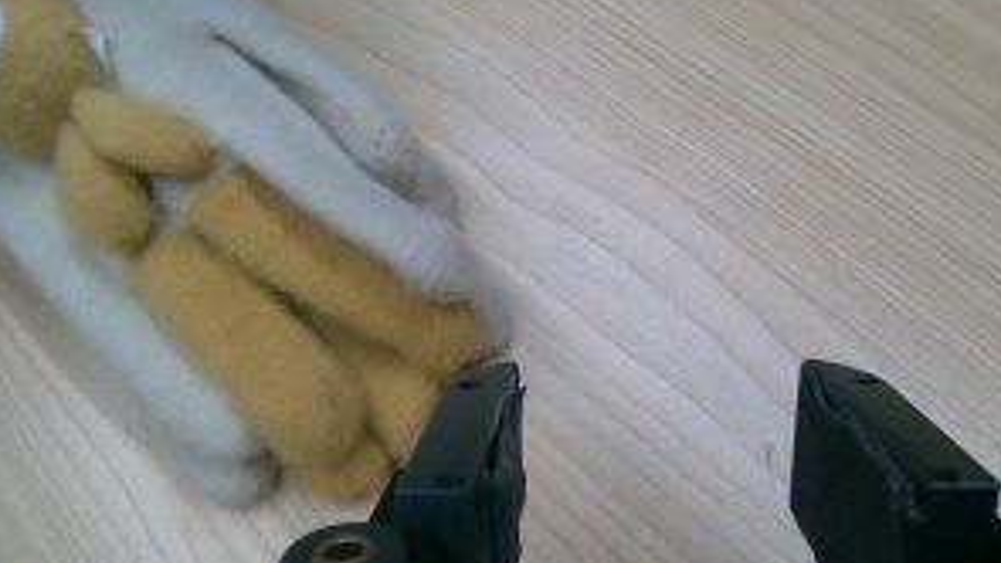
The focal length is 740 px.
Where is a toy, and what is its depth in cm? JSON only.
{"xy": [198, 181], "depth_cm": 16.1}
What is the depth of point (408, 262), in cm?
15.5
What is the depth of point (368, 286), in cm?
16.2
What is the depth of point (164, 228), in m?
0.163
